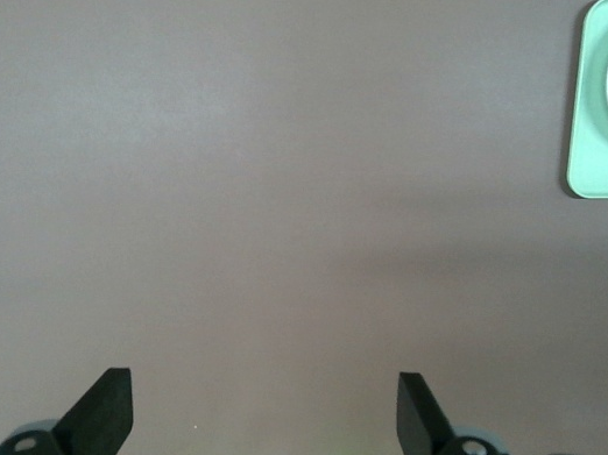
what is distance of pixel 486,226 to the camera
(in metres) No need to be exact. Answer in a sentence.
The distance from the camera to pixel 486,226 comes out to 0.65 m.
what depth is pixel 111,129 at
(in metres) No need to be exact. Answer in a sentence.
Looking through the camera, pixel 111,129 is about 0.62 m away.
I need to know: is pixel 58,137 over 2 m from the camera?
no
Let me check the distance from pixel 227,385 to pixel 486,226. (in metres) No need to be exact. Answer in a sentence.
distance from pixel 227,385 to pixel 486,226 is roughly 0.45 m
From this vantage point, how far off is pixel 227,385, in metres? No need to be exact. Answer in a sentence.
The distance from the camera to pixel 227,385 is 0.69 m.
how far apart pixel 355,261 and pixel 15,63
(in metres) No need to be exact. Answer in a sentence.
Between pixel 355,261 and pixel 15,63, the distance is 0.55 m.
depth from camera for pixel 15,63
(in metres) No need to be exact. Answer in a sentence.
Relative to the camera, pixel 15,63 sits at a depth of 0.61 m.
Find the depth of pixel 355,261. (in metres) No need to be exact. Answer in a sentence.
Pixel 355,261 sits 0.66 m from the camera.
